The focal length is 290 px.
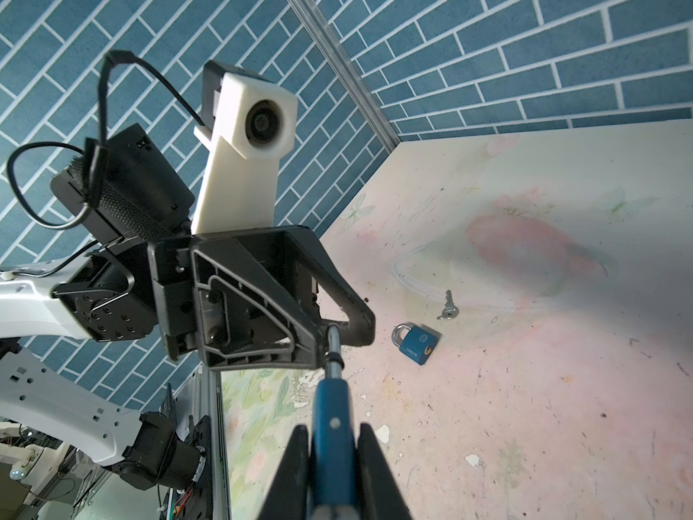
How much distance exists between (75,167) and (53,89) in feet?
1.90

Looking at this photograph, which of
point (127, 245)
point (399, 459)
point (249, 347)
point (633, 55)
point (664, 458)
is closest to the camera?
point (249, 347)

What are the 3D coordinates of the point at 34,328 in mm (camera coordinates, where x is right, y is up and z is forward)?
(-243, -50, 211)

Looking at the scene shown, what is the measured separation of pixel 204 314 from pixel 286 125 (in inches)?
3.60

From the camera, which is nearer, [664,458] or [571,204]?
[664,458]

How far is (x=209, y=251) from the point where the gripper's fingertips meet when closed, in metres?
0.09

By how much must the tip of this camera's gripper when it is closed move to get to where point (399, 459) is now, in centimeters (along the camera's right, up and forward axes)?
(6.2, -14.3, 21.4)

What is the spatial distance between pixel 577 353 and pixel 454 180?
1.105 feet

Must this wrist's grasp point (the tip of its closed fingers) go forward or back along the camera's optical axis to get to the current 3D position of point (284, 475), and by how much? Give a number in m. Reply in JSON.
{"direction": "back", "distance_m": 0.024}

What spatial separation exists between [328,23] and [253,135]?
68.6cm

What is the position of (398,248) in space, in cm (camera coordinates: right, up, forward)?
(9.0, 1.7, 52.2)

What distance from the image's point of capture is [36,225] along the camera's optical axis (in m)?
0.55

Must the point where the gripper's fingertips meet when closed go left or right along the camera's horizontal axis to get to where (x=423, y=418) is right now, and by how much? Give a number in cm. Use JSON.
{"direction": "right", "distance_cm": 8.9}

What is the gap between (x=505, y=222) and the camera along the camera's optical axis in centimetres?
40.9

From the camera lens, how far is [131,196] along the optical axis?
0.547 ft

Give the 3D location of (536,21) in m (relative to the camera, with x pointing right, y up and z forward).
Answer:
(0.228, 0.271, 0.383)

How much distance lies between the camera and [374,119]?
0.78 m

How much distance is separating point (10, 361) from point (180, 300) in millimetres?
365

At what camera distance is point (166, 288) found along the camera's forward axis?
132 mm

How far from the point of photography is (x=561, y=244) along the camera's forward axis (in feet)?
1.12

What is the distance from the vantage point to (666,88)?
34.5 cm

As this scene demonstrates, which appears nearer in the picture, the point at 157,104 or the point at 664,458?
the point at 664,458

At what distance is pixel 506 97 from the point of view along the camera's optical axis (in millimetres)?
491

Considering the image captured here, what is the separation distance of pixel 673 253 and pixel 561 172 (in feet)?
0.53

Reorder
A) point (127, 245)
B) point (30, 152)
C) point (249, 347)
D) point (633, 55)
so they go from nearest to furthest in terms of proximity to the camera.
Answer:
point (249, 347), point (127, 245), point (633, 55), point (30, 152)

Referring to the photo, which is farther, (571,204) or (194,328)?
(571,204)

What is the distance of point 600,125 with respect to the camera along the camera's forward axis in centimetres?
42.2
